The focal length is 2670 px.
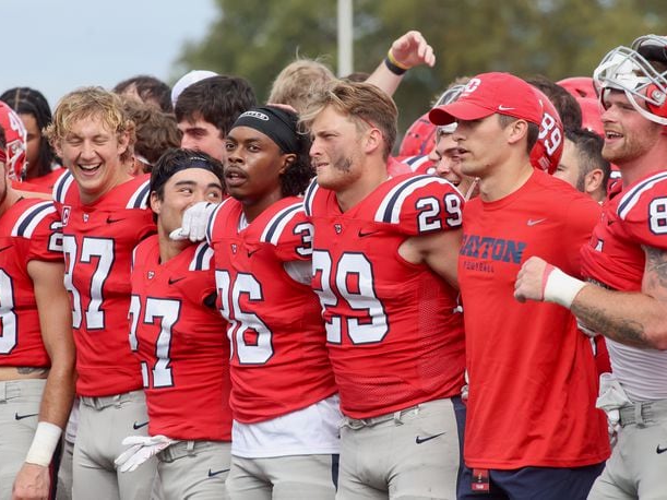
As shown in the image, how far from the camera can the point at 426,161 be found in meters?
13.9

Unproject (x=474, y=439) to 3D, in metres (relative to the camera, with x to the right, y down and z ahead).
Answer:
(0.49, 0.66, 9.27)

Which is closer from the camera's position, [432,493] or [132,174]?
[432,493]

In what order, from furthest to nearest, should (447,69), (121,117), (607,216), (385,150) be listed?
1. (447,69)
2. (121,117)
3. (385,150)
4. (607,216)

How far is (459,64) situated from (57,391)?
194 feet

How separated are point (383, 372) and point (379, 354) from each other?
2.9 inches

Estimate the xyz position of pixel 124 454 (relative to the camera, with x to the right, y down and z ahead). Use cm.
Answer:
(-87, 86, 1117)

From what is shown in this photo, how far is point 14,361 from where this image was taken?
1231cm

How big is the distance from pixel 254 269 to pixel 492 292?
1678 mm

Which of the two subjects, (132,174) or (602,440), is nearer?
(602,440)

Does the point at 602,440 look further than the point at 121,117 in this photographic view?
No

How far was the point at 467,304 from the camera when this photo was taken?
30.8ft

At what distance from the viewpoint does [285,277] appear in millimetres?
10673

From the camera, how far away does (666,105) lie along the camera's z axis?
881cm

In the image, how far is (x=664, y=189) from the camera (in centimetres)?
828

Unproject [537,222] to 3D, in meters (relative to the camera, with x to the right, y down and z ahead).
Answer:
(0.71, -0.10, 9.21)

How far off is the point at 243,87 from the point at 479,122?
4.02m

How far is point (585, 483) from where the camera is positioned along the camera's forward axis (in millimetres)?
9229

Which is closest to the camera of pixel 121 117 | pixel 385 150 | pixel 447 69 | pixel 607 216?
pixel 607 216

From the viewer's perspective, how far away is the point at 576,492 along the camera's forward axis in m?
9.17

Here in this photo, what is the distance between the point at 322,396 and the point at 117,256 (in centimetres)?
171

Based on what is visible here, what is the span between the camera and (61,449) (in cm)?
1218

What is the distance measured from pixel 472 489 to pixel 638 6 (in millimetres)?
55147
